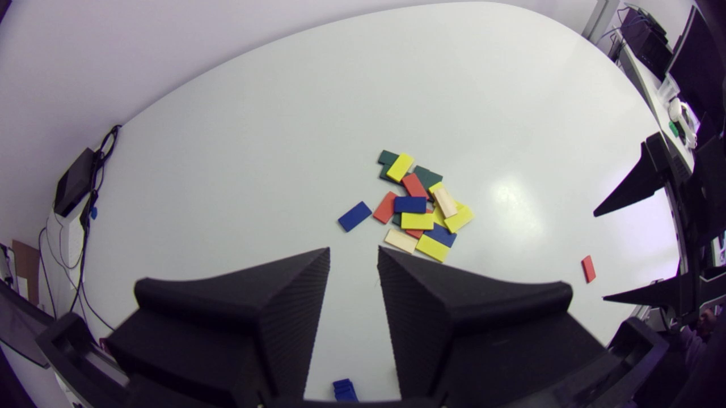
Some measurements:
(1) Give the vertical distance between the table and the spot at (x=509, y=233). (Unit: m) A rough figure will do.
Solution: 0.00
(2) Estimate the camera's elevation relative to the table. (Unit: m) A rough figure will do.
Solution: 0.33
